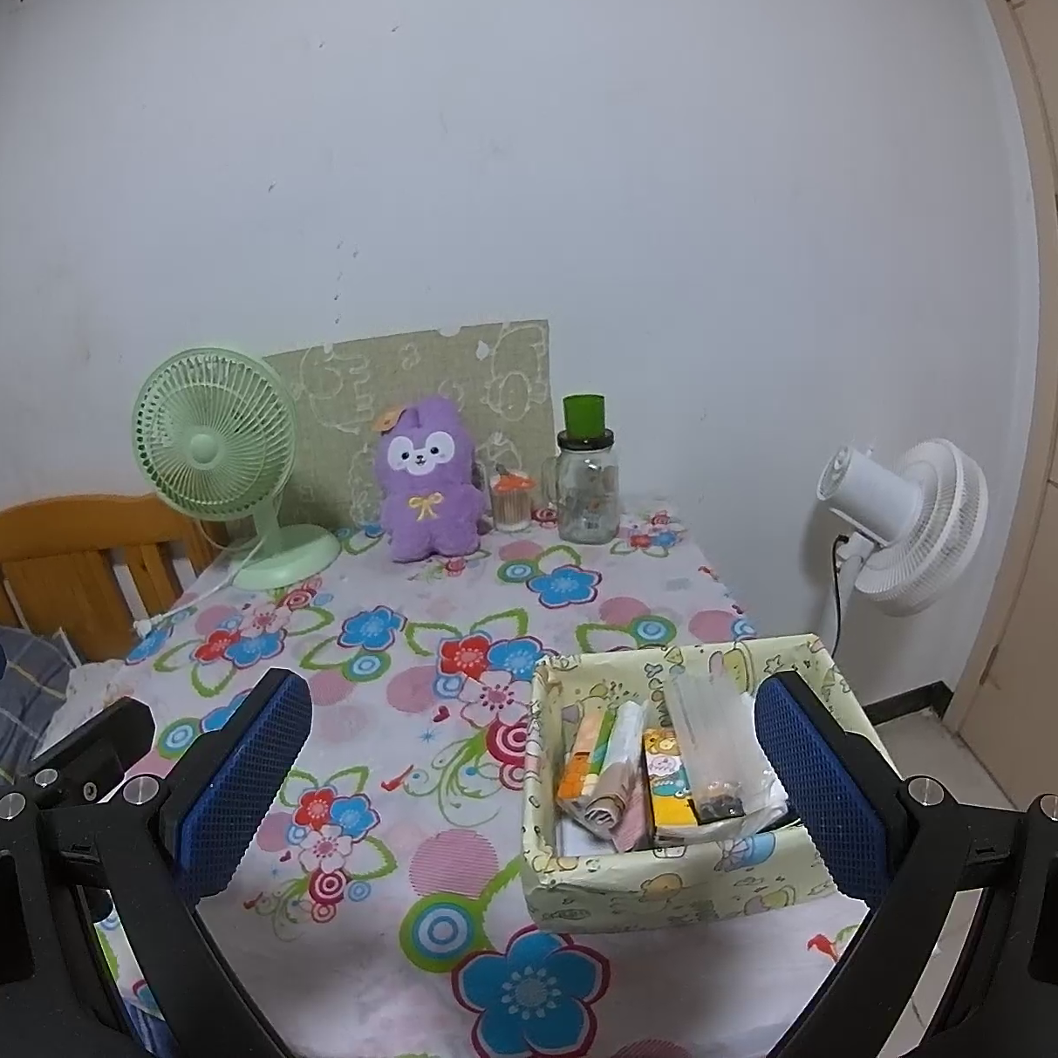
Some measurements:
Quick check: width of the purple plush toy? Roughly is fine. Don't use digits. thirteen centimetres
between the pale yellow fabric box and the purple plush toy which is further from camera the purple plush toy
